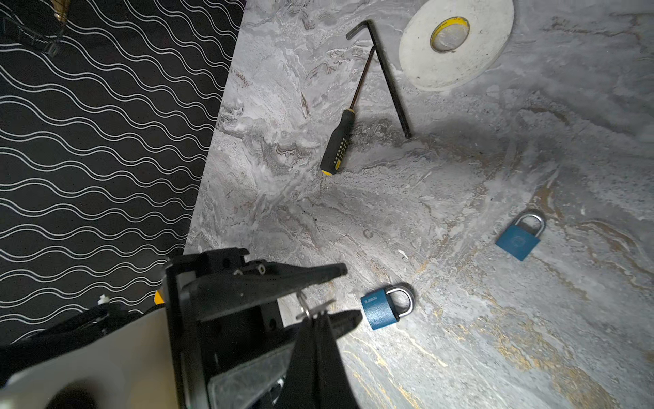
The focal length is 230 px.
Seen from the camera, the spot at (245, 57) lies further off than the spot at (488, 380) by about 13 inches.
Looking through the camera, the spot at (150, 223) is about 23 inches away.
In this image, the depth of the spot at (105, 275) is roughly 21 inches.
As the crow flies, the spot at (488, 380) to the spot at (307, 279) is 9 inches.
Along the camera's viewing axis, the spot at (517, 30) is 10 inches out.
